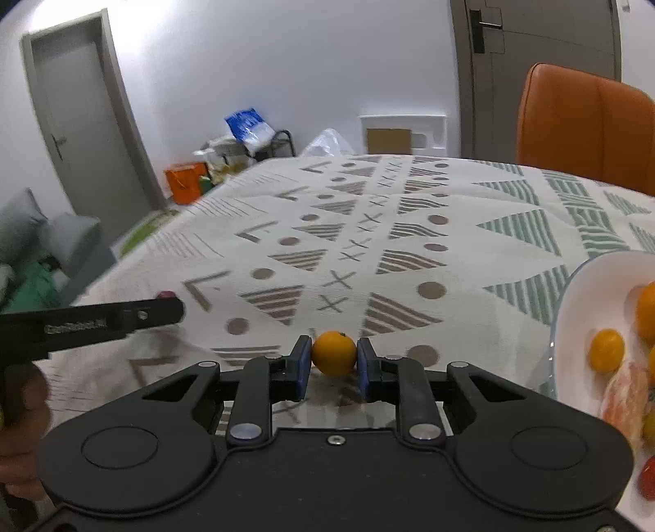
The white plate located at column 581, row 295 from the small orange fruit located at column 334, row 352, distance? Report lengths in centimeters. Digits only.
13.7
The white plate located at column 581, row 295 — depth? Report lengths in centimeters. Digits only.
12.8
Estimate the camera's range to the small orange fruit located at column 334, row 352. Report lengths in centimeters. Digits only.
12.5
Ranking the point at column 210, row 84 and the point at column 384, row 351 by distance from the camera, which comes out farther?
point at column 210, row 84
